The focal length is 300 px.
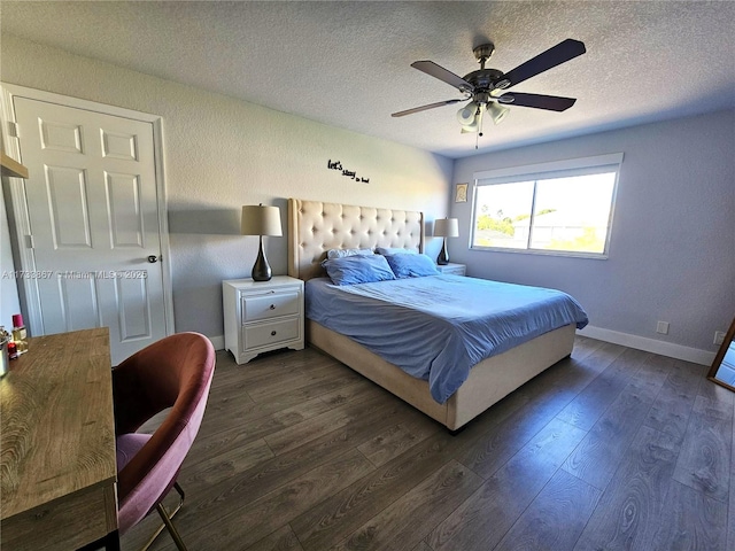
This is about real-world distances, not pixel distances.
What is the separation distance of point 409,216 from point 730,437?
3.49 meters

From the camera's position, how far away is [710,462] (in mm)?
1645

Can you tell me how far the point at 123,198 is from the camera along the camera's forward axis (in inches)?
94.0

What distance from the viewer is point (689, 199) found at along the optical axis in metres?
2.89

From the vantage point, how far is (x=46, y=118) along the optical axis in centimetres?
208

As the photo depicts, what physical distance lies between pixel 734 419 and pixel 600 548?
5.81ft

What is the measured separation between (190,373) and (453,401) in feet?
4.73

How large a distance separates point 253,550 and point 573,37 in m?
3.13

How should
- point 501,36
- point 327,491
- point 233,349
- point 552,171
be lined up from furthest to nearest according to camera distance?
point 552,171 → point 233,349 → point 501,36 → point 327,491

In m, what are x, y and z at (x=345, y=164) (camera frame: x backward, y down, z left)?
(-3.59, -1.34, 0.27)

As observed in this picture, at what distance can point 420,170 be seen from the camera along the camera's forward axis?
4406mm

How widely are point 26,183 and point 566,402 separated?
417cm

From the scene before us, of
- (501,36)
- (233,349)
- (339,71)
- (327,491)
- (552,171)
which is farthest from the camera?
(552,171)

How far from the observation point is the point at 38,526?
0.52m

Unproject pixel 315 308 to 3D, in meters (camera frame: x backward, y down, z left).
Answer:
(-2.99, 0.33, 0.53)

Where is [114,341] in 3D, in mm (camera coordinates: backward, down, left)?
(-2461, 548, 2102)

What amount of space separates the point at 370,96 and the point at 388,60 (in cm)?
59

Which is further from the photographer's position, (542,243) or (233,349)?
(542,243)

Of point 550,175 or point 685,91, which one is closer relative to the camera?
point 685,91

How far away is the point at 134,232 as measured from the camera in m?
2.46

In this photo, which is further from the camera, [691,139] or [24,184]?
[691,139]

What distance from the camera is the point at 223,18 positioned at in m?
1.74

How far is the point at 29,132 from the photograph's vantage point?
6.69ft
